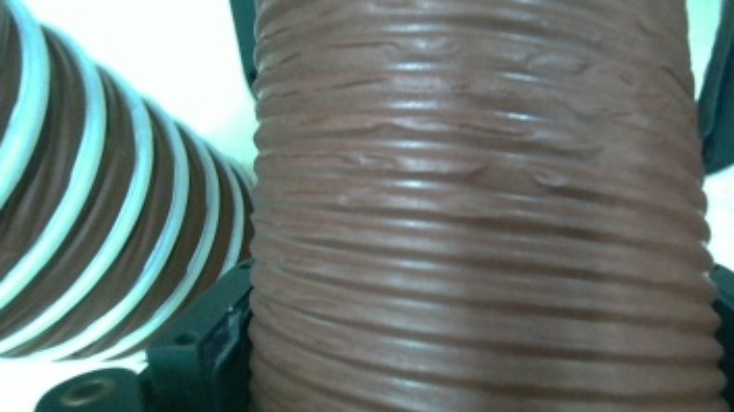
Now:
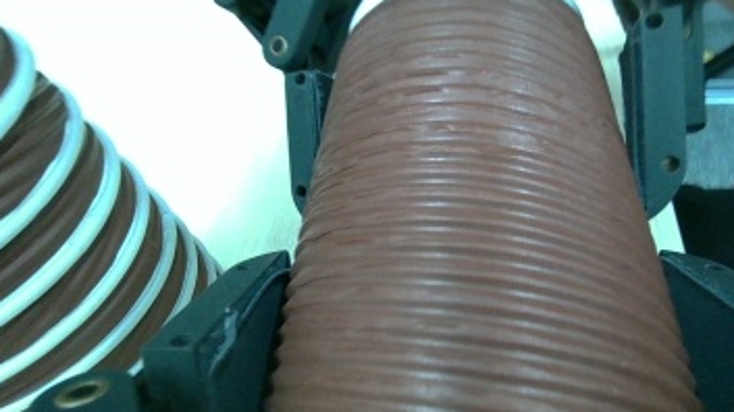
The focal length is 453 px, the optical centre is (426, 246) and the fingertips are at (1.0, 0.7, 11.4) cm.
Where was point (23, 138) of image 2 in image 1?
out of view
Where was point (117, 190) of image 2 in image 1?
[47, 87]
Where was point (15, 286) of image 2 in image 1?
out of view
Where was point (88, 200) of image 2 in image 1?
[8, 107]
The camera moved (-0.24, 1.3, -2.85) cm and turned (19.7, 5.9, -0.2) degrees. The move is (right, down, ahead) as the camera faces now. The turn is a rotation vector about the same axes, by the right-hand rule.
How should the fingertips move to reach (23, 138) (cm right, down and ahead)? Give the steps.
Same point in image 1: out of view, so can't triangulate
Depth ≈ 9.6 cm
Right of the camera = (x - centre x) * depth / focal length = (23 - 426) * 9.6 / 453 = -8.5 cm
Down from the camera = (y - centre y) * depth / focal length = (138 - 246) * 9.6 / 453 = -2.3 cm
From the fingertips = (right, down, depth) - fingertips = (-8.5, -2.3, 9.6) - (1.0, 0.7, 11.4) = (-9.5, -3.0, -1.8) cm
Between the fingers? no
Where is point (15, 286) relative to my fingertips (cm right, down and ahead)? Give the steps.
Same point in image 1: out of view, so can't triangulate
Depth ≈ 9.8 cm
Right of the camera = (x - centre x) * depth / focal length = (15 - 426) * 9.8 / 453 = -8.9 cm
Down from the camera = (y - centre y) * depth / focal length = (286 - 246) * 9.8 / 453 = 0.9 cm
From the fingertips = (right, down, depth) - fingertips = (-8.9, 0.9, 9.8) - (1.0, 0.7, 11.4) = (-9.9, 0.2, -1.6) cm
Between the fingers? no
